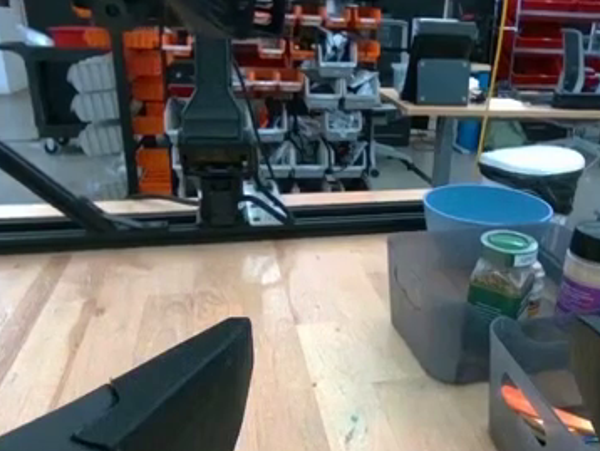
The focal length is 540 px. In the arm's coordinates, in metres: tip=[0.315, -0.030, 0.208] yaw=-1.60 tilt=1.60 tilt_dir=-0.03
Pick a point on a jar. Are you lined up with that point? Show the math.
Jar: at (597, 255)
Spot straight below the gripper: below the picture
Gap right in the picture ≈ 0.185 m
Gap up in the picture ≈ 0.310 m
Picture right, in the arm's axes = (cos(yaw), sin(yaw)) = (cos(-1.60), sin(-1.60)) = (-0.029, -1.000)
Picture up, in the arm's axes = (-sin(yaw), cos(yaw)) = (1.000, -0.029)
Move = gap right × picture right + gap up × picture up = 0.185 × (-0.029, -1.000) + 0.310 × (1.000, -0.029) = (0.305, -0.194) m
Goal = tip + move = (0.315, -0.030) + (0.305, -0.194) = (0.620, -0.224) m
Distance to move = √(0.305² + (-0.194)²) = 0.361 m
Lined up (within 0.02 m)? 0.361 ≥ 0.02, so no
